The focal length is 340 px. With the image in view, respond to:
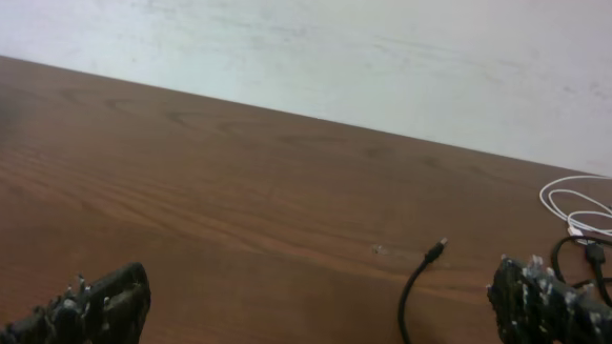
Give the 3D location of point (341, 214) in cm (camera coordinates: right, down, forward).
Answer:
(4.1, 4.9, 39.6)

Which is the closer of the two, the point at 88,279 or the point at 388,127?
the point at 88,279

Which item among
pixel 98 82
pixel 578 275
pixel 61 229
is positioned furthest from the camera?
pixel 98 82

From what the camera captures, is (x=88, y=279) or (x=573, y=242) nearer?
(x=88, y=279)

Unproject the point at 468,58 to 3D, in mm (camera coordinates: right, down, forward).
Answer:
(255, -178, 525)

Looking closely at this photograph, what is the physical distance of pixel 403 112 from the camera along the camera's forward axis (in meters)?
0.588

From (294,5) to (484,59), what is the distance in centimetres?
30.9

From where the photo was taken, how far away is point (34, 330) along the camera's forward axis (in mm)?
63

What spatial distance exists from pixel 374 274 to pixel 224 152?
27.2 cm

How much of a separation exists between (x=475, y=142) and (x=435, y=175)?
0.148 meters

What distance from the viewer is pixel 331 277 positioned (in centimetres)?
31.5

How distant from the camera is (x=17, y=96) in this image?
556 mm

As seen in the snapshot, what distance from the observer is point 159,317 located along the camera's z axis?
0.264 m

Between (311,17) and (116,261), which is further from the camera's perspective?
(311,17)

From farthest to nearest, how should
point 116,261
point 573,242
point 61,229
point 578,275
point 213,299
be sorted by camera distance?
point 573,242 > point 578,275 > point 61,229 > point 116,261 > point 213,299

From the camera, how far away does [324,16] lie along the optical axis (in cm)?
54.1

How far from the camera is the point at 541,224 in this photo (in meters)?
0.423

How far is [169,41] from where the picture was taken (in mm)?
616

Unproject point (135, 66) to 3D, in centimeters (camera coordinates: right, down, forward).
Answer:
(-32.5, -20.1, 65.6)

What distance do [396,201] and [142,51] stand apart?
535 millimetres

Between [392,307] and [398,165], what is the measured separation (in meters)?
0.259

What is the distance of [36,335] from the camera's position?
0.062 metres
